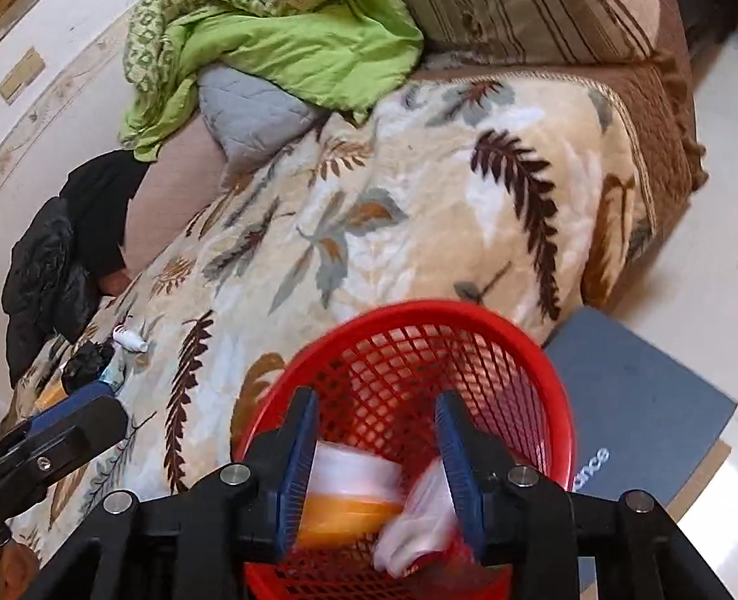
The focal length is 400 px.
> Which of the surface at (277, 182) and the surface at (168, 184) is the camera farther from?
That would be the surface at (168, 184).
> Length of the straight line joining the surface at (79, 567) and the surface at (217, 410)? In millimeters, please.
Roughly 288 millimeters.
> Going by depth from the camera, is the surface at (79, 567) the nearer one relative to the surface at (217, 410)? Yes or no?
Yes.
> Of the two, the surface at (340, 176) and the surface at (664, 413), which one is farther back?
It would be the surface at (340, 176).
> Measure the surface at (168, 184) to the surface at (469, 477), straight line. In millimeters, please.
They're about 950 millimeters apart.
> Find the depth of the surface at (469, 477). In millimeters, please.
The depth is 82 millimeters.
